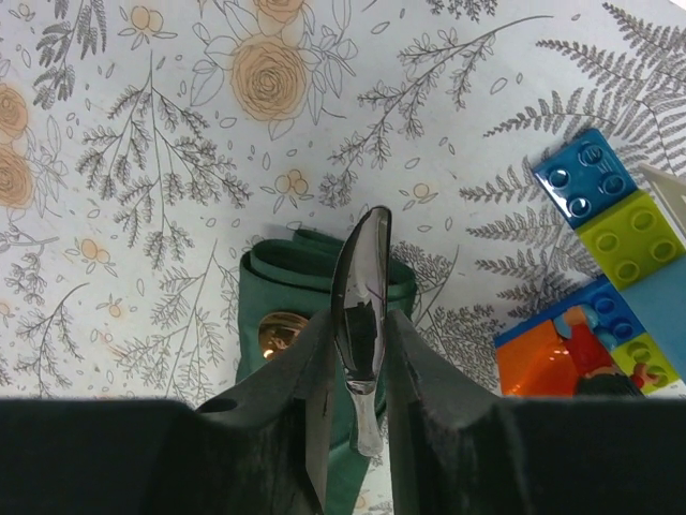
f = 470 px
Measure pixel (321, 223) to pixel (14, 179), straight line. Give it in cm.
19.2

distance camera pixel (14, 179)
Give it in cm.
28.5

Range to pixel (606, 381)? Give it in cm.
17.0

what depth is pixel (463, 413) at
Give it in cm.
6.8

